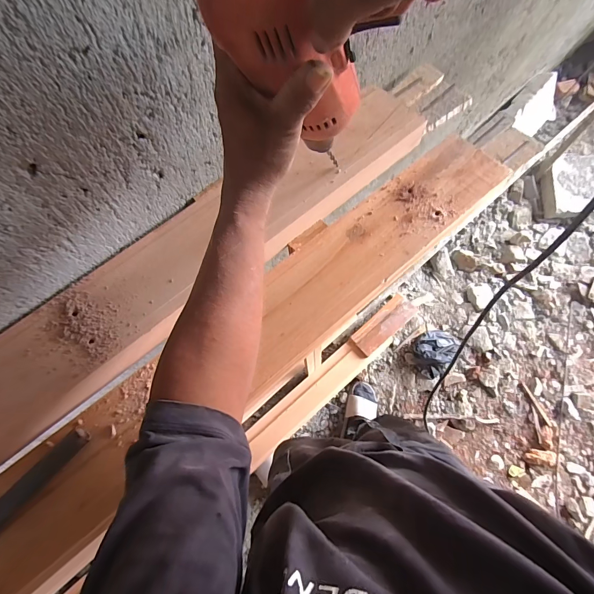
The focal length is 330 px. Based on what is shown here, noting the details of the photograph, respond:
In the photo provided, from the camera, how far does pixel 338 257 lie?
43.5 centimetres

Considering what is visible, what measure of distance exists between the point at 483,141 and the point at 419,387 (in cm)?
93.8

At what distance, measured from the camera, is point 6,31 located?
194 mm

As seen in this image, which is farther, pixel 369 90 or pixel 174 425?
pixel 369 90

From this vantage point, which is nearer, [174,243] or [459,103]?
[174,243]

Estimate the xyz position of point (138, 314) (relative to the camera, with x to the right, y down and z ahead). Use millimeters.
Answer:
(-179, 19, 373)

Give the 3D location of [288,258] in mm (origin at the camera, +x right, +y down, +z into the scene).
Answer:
(-11, -50, 436)

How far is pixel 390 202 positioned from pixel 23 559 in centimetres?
57.1

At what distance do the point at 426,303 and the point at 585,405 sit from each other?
69.4 centimetres

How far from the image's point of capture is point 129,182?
34.5 centimetres

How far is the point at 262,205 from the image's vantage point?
10.76 inches

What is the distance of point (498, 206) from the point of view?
1.455 m

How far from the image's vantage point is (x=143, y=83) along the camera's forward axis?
0.902ft

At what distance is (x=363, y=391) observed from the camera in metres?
1.231

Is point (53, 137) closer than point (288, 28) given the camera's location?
No

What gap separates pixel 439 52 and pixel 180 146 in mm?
542

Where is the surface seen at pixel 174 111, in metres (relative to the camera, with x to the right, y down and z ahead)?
(-0.118, -0.178, 0.316)

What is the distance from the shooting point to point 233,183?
26.7cm

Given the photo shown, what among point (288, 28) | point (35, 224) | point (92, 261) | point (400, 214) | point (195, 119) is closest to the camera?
point (288, 28)

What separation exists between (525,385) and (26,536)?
4.873 feet

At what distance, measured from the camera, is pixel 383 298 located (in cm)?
130.5

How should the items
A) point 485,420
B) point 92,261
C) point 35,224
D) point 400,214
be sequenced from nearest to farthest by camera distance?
1. point 35,224
2. point 92,261
3. point 400,214
4. point 485,420

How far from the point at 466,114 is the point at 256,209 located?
120.5cm
